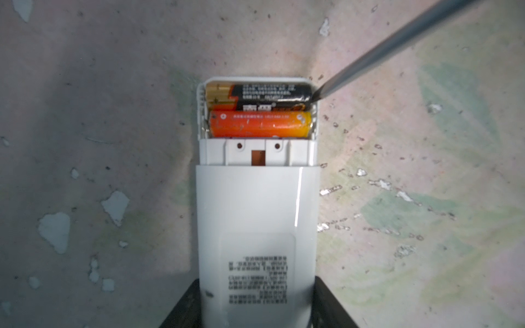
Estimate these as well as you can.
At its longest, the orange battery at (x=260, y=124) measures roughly 4.3 centimetres.
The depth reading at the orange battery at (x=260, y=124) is 7.6 centimetres.
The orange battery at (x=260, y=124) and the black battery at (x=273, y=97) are 1.2 centimetres apart.
